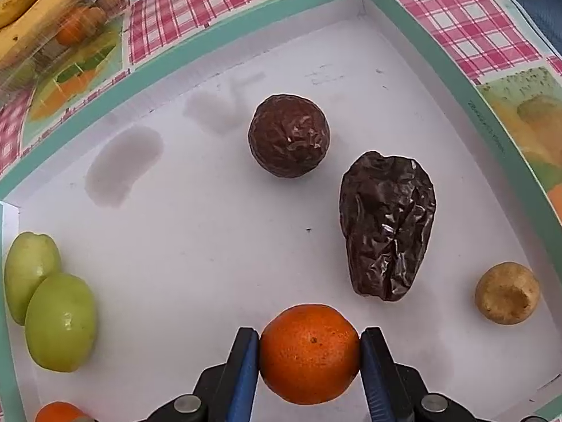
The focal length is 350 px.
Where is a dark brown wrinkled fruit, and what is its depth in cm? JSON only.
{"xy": [289, 131], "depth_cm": 13.1}
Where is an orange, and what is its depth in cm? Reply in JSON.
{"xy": [308, 349], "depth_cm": 10.3}
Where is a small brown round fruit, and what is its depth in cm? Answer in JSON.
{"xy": [506, 294], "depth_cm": 11.2}
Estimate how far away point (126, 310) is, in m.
0.158
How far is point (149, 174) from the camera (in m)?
0.175
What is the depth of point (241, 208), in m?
0.159
